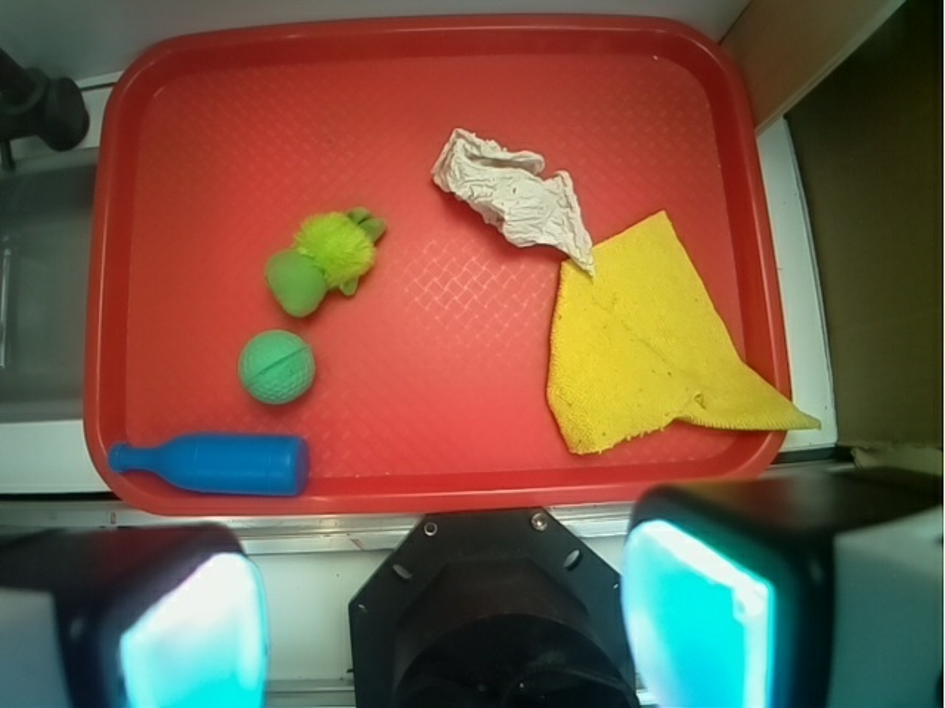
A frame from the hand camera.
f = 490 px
(1) Find the depth of the green ball. No need to be exact. Answer in a sentence.
Solution: I'd say 248 mm.
(2) Please check if the green ball's width goes beyond 20 mm.
Solution: Yes.
